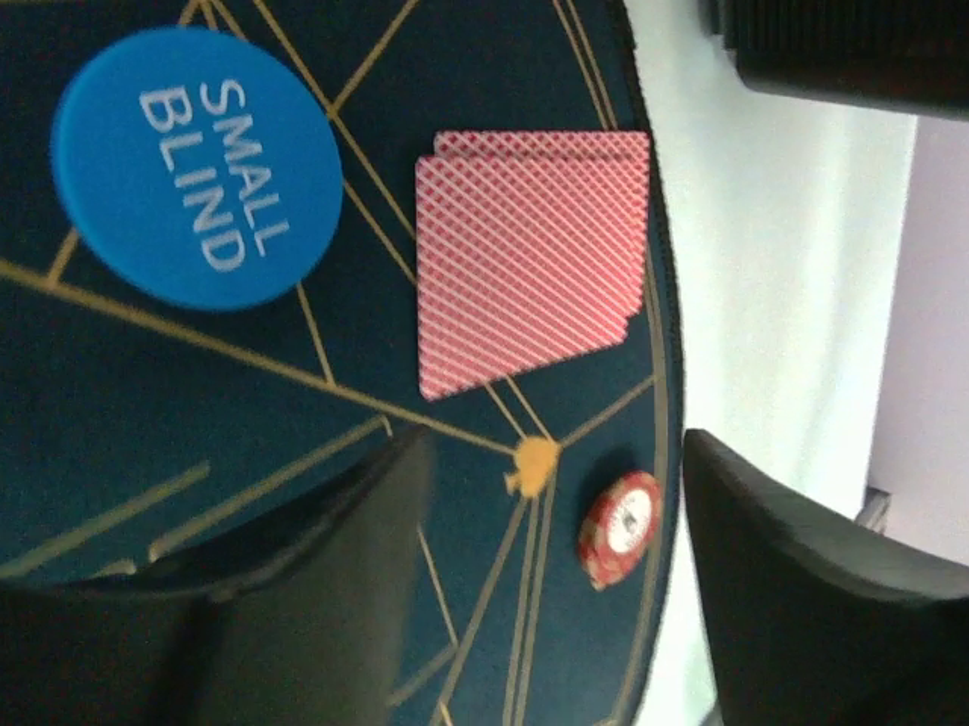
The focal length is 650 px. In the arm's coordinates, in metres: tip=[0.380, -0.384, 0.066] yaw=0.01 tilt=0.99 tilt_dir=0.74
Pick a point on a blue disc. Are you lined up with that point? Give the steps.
Blue disc: pixel (197, 173)
Going straight down, the gripper lands at: (428, 398)
Error right in the picture ≈ -0.053 m
Error up in the picture ≈ 0.060 m
Picture right, in the arm's axes = (cos(yaw), sin(yaw)) = (cos(0.01), sin(0.01)) = (1.000, 0.010)
Picture up, in the arm's axes = (-sin(yaw), cos(yaw)) = (-0.010, 1.000)
Move = error right × picture right + error up × picture up = -0.053 × (1.000, 0.010) + 0.060 × (-0.010, 1.000) = (-0.054, 0.059) m
Goal = tip + move = (0.380, -0.384) + (-0.054, 0.059) = (0.326, -0.325) m
Length of the move = √((-0.054)² + 0.059²) = 0.080 m
Lined up (within 0.02 m)? 0.080 ≥ 0.02, so no
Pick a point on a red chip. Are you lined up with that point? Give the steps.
Red chip: pixel (621, 522)
Going straight down, the gripper lands at: (428, 398)
Error right in the picture ≈ 0.081 m
Error up in the picture ≈ -0.071 m
Picture right, in the arm's axes = (cos(yaw), sin(yaw)) = (cos(0.01), sin(0.01)) = (1.000, 0.010)
Picture up, in the arm's axes = (-sin(yaw), cos(yaw)) = (-0.010, 1.000)
Move = error right × picture right + error up × picture up = 0.081 × (1.000, 0.010) + (-0.071) × (-0.010, 1.000) = (0.082, -0.070) m
Goal = tip + move = (0.380, -0.384) + (0.082, -0.070) = (0.462, -0.454) m
Length of the move = √(0.082² + (-0.070)²) = 0.108 m
Lined up (within 0.02 m)? 0.108 ≥ 0.02, so no
